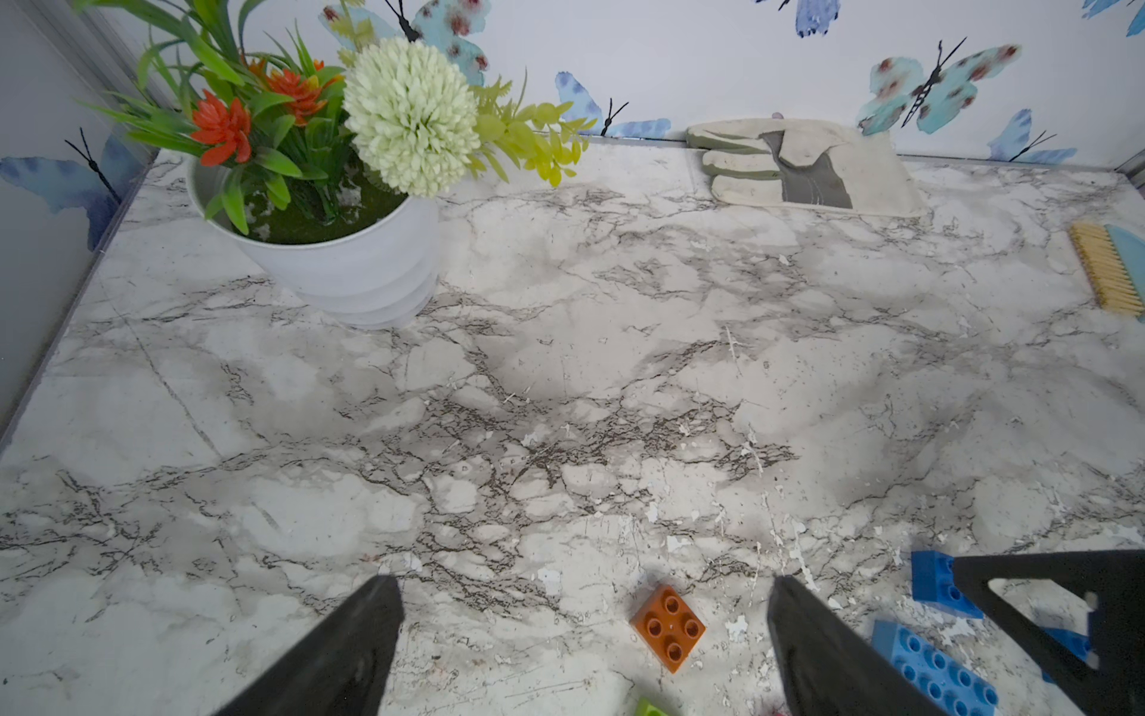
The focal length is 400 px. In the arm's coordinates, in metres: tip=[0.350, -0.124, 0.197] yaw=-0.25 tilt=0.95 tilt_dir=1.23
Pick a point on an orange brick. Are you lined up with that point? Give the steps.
Orange brick: at (667, 627)
Spot straight below the gripper: (542, 589)
Gap right in the image ≈ 0.075 m
Gap up in the image ≈ -0.018 m
Image right, in the arm's axes = (cos(yaw), sin(yaw)) = (cos(-0.25), sin(-0.25)) = (0.969, -0.247)
Image up, in the arm's axes = (-sin(yaw), cos(yaw)) = (0.247, 0.969)
Move = gap right × image right + gap up × image up = 0.075 × (0.969, -0.247) + (-0.018) × (0.247, 0.969) = (0.068, -0.036) m
Target = tip + move = (0.350, -0.124) + (0.068, -0.036) = (0.418, -0.160) m
Distance to move = √(0.068² + (-0.036)²) = 0.077 m
Lined up (within 0.02 m)? 0.077 ≥ 0.02, so no
